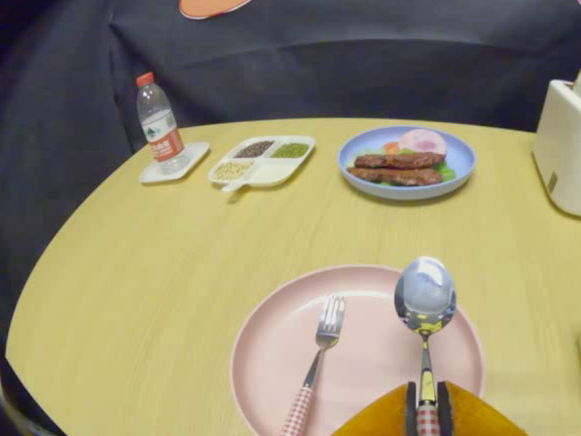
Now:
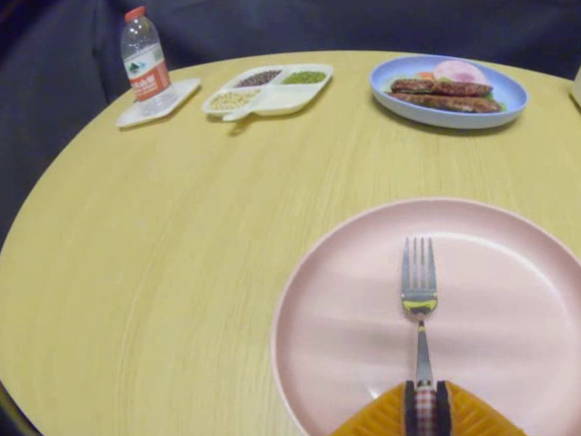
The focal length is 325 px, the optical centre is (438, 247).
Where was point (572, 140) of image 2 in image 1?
[516, 200]
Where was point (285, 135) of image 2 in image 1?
[270, 205]
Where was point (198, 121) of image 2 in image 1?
[205, 186]
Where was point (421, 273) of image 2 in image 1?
[343, 322]
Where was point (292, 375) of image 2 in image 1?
[246, 381]
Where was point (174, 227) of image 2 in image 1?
[184, 276]
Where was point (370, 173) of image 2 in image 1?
[327, 242]
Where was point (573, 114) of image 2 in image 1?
[528, 170]
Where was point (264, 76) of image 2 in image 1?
[260, 146]
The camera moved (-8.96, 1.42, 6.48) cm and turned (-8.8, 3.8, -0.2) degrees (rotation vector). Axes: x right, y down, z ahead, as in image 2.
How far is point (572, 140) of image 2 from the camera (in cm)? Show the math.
Same point in image 1: (516, 200)
Lens distortion: too large to triangulate
Depth ~ 37.6 cm
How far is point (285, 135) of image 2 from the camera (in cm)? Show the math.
Same point in image 1: (270, 205)
Lens distortion: too large to triangulate
Depth ~ 29.7 cm
